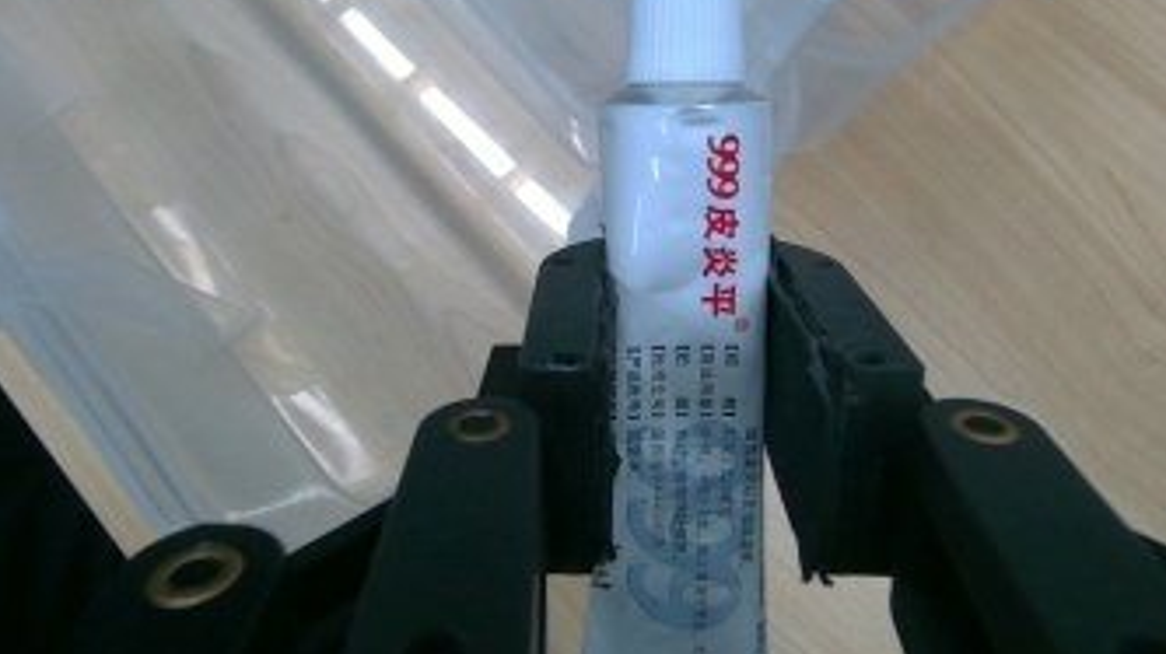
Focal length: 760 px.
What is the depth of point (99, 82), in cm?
29.4
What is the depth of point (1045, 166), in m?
0.30
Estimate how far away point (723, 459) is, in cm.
9.5
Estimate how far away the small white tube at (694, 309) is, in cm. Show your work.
Physical size: about 1.8 cm
Edge pixels: (619, 308), (766, 310)
Size in the image = sqrt((766 - 619)^2 + (310 - 308)^2) = 147 px
Distance from the camera = focal length * physical size / size in the image = 760 * 1.8 / 147 = 9.3 cm
